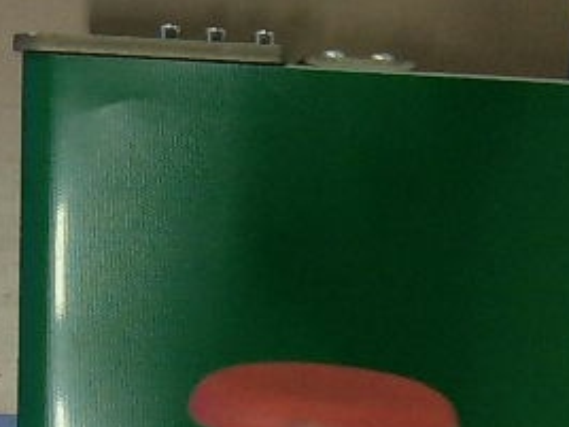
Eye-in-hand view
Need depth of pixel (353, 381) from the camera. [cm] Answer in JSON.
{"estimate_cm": 16.8}

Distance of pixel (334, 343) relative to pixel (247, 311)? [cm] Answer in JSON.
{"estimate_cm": 2.9}

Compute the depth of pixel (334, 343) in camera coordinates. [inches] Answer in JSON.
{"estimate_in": 12.0}

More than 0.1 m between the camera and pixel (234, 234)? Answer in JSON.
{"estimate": true}

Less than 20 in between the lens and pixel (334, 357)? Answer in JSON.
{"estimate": true}

